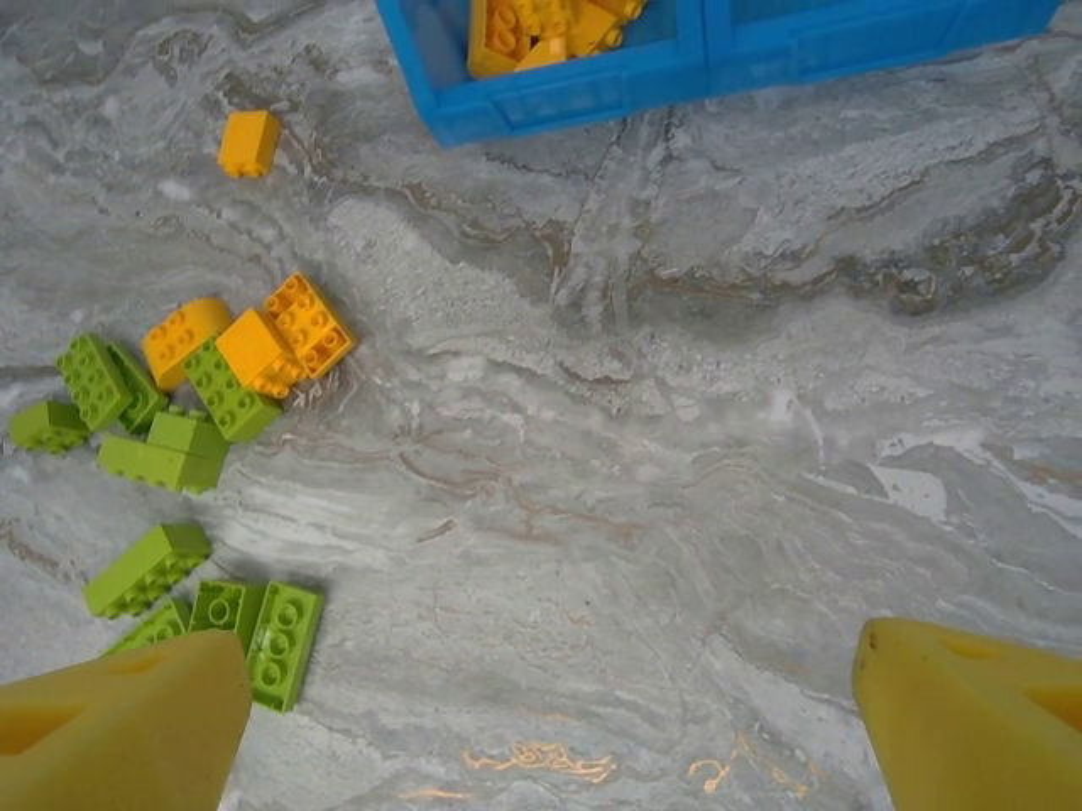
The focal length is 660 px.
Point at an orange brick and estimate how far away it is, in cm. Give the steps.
Position in the image: (257, 353)
Edge pixels: (235, 321), (286, 394)
Size in the image = √((286 − 235)² + (394 − 321)²) = 89 px
Actual size ≈ 5.2 cm
Distance from the camera = focal length × actual size ÷ size in the image = 660 × 5.2 ÷ 89 = 38.6 cm
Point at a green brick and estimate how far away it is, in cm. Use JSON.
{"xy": [171, 549], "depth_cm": 36.7}
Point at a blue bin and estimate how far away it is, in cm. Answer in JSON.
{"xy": [688, 49], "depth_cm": 31.5}
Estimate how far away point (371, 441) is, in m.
0.383
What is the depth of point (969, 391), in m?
0.304
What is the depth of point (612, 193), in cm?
37.5
